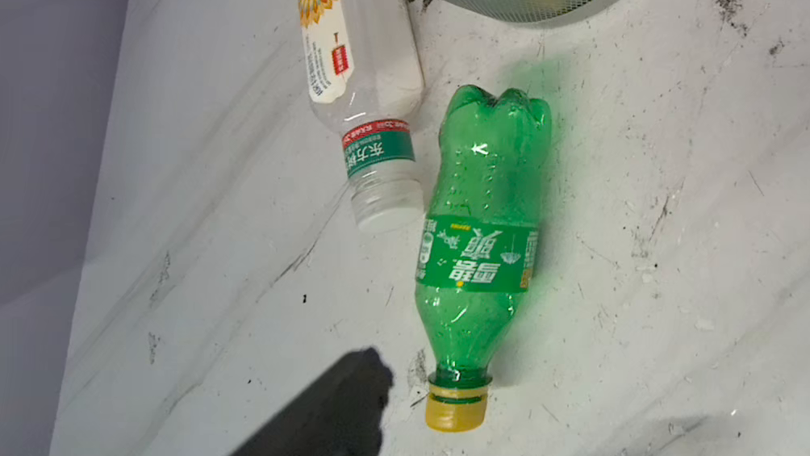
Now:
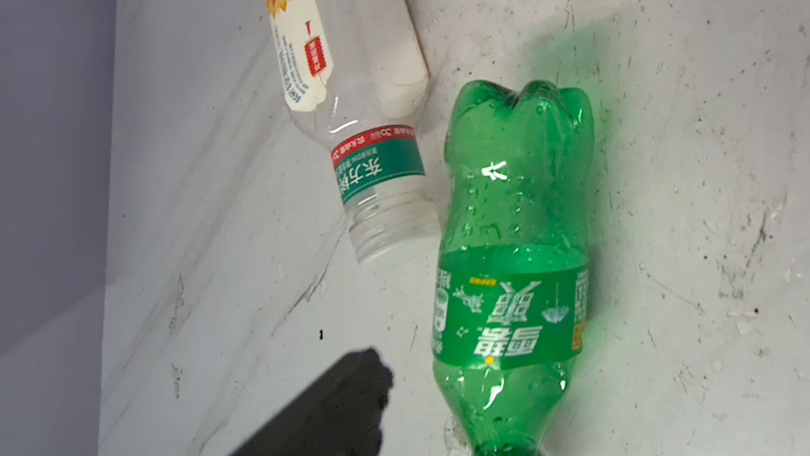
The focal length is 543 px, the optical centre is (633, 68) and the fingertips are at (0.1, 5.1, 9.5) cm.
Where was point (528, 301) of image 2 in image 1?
[492, 244]
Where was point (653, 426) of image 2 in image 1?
[575, 355]
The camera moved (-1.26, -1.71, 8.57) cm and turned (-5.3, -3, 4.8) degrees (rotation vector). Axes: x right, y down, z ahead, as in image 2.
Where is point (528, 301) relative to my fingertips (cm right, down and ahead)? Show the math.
Match in image 1: (492, 244)
Lens distortion: small
With the camera's turn undone = (492, 244) rotated by (5.3, 3, -4.8) degrees = (538, 198)
Parallax in y = 198 − 301 = -103 px
Pixels from centre = 198 − 68 = 130 px
Depth = (focal length × move down − pixels from centre × move ahead) ÷ parallax = (543 × (-1.71) − 130 × 8.57) ÷ (-103) = (-928.53 − 1114.1) ÷ (-103) = -2042.63 ÷ (-103) = 19.8 cm
Right of the camera ≈ -3.8 cm
Down from the camera ≈ 7.9 cm
Offset = (right, down, depth) − fingertips = (-3.8, 7.9, 19.8) − (0.1, 5.1, 9.5) = (-3.9, 2.8, 10.3) cm
Between the fingers? no
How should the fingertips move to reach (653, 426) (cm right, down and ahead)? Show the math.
Match in image 1: (575, 355)
Lens distortion: small
With the camera's turn undone = (575, 355) rotated by (5.3, 3, -4.8) degrees = (627, 295)
Parallax in y = 295 − 426 = -131 px
Pixels from centre = 295 − 68 = 227 px
Depth = (focal length × move down − pixels from centre × move ahead) ÷ parallax = (543 × (-1.71) − 227 × 8.57) ÷ (-131) = (-928.53 − 1945.39) ÷ (-131) = -2873.92 ÷ (-131) = 21.9 cm
Right of the camera ≈ 0.8 cm
Down from the camera ≈ 13.4 cm
Offset = (right, down, depth) − fingertips = (0.8, 13.4, 21.9) − (0.1, 5.1, 9.5) = (0.7, 8.3, 12.4) cm
Between the fingers? no
